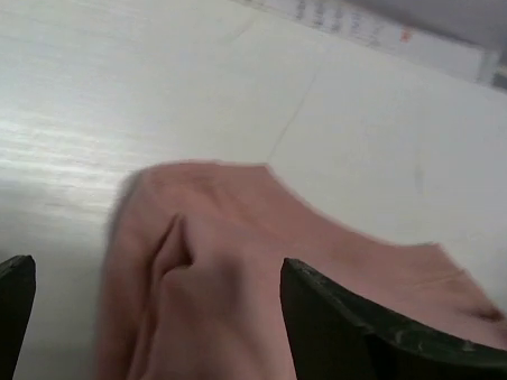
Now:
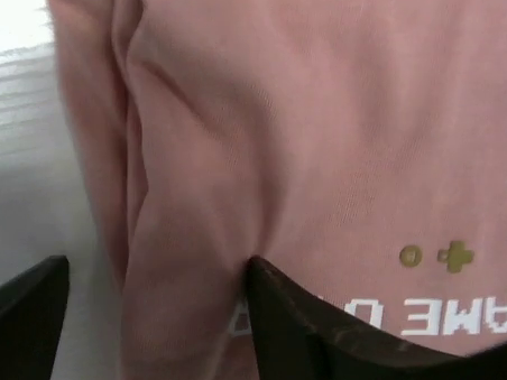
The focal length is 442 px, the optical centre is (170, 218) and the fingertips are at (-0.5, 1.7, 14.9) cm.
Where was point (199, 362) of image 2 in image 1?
out of view
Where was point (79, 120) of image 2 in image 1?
[107, 307]
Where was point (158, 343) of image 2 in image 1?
out of view
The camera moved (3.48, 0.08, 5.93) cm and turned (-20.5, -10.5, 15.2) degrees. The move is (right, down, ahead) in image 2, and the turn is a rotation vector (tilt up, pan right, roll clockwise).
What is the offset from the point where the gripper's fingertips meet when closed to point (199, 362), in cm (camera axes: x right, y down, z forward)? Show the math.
In image 1: out of view, so can't triangulate
Depth by eye ≈ 13.5 cm
Right of the camera = (x - centre x) · depth / focal length = (199 - 170) · 13.5 / 442 = 0.9 cm
Down from the camera = (y - centre y) · depth / focal length = (362 - 218) · 13.5 / 442 = 4.4 cm
Offset = (right, down, depth) - fingertips = (0.9, 4.4, 13.5) - (-0.5, 1.7, 14.9) = (1.4, 2.7, -1.4) cm
Is that point where the fingertips would close? maybe
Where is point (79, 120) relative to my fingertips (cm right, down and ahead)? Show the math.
In image 1: (107, 307)
Lens distortion: small
Corrected for the turn = (107, 307) rotated by (20.5, 10.5, -15.2) degrees = (193, 151)
Shift in x = 193 - 79 = 114 px
Pixels from centre = 193 - 170 = 23 px
Depth = (focal length · move right - pixels from centre · move ahead) / shift = (442 · 3.48 - 23 · 5.93) / 114 = (1538.16 - 136.39) / 114 = 1401.77 / 114 = 12.3 cm
Right of the camera = (x - centre x) · depth / focal length = (79 - 170) · 12.3 / 442 = -2.5 cm
Down from the camera = (y - centre y) · depth / focal length = (120 - 218) · 12.3 / 442 = -2.7 cm
Offset = (right, down, depth) - fingertips = (-2.5, -2.7, 12.3) - (-0.5, 1.7, 14.9) = (-2.0, -4.4, -2.6) cm
Is that point where the fingertips would close? no
